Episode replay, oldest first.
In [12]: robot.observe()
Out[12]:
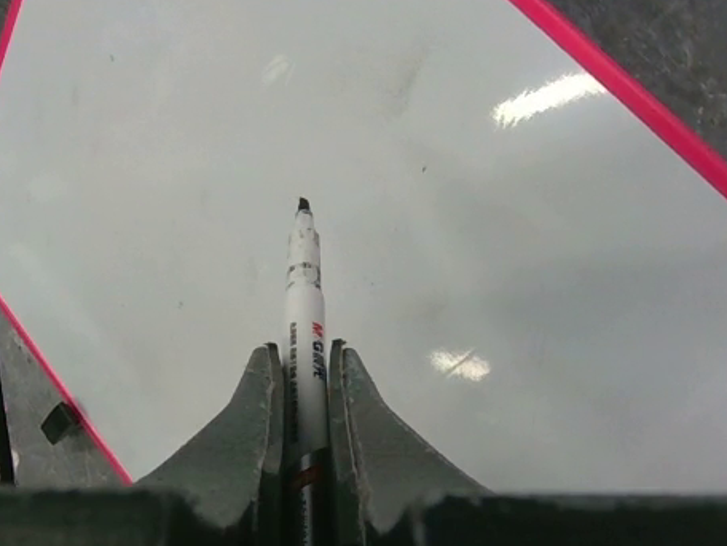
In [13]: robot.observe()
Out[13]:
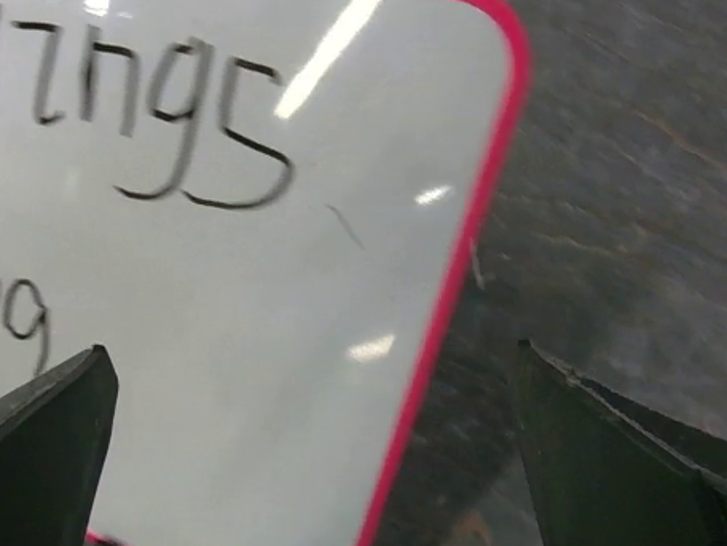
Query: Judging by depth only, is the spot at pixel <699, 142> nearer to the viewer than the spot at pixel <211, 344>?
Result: No
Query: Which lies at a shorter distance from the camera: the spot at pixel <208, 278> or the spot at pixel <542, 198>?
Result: spot at pixel <208, 278>
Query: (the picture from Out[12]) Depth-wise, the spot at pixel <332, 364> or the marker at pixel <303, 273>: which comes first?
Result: spot at pixel <332, 364>
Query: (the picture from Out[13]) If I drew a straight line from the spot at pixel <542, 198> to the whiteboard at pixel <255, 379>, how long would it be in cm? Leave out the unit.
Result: 22.6
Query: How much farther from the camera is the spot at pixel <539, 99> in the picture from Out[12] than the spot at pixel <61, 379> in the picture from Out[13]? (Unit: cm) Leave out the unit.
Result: 8.9
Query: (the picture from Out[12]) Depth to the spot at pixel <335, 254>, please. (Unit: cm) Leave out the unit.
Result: 25.1
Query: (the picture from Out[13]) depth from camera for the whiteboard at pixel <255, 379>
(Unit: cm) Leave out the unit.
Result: 28.2
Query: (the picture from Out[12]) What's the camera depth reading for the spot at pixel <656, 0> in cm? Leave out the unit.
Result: 43.8
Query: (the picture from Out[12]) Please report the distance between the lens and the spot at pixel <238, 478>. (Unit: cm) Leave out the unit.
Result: 7.6
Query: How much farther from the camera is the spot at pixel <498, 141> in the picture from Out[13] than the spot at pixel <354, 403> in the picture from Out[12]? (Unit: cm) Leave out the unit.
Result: 11.8
